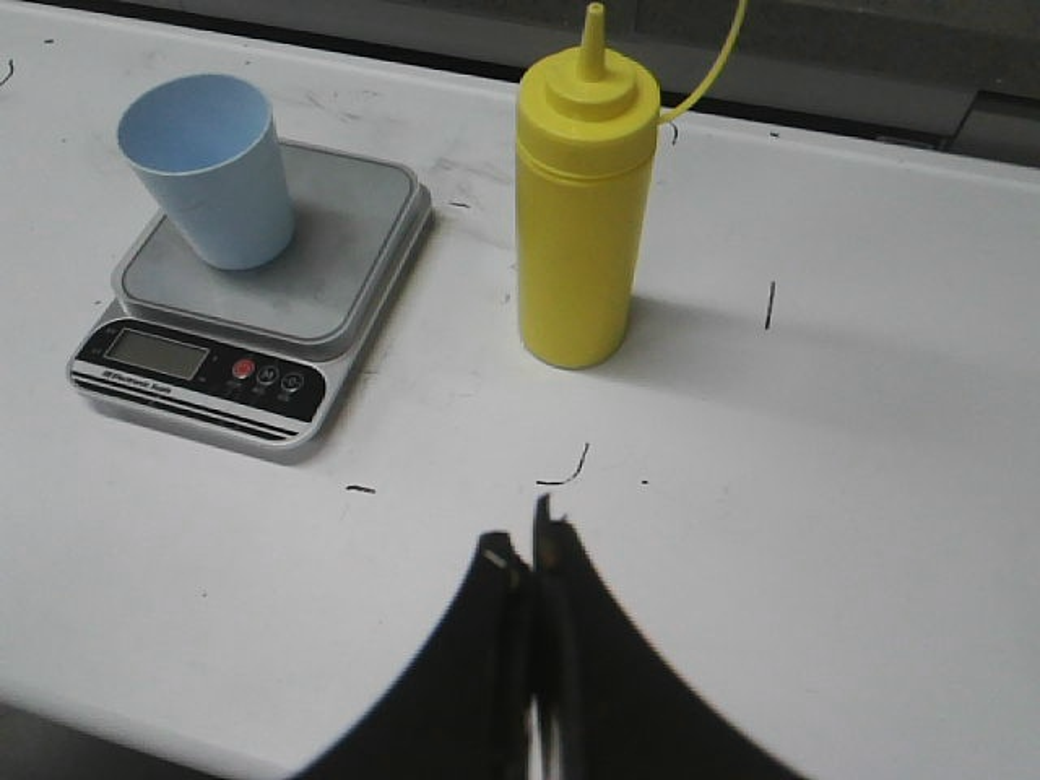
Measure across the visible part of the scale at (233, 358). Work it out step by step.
True span: about 15.0 cm
Edges: (142, 234), (365, 345)
Span in pixels = sqrt((365 - 142)^2 + (345 - 234)^2) = 249 px
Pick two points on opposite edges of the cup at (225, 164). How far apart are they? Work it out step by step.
True span: about 6.8 cm
Edges: (163, 207), (276, 130)
Span in pixels = sqrt((276 - 163)^2 + (207 - 130)^2) = 137 px
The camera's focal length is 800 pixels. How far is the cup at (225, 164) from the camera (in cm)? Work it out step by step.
Distance = focal length * true span / span in pixels = 800 * 6.8 / 137 = 39.7 cm
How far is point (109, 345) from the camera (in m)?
0.443
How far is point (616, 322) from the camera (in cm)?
43.7
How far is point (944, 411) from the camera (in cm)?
44.0
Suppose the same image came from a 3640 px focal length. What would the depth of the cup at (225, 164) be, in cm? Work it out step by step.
Distance = focal length * true span / span in pixels = 3640 * 6.8 / 137 = 180.7 cm
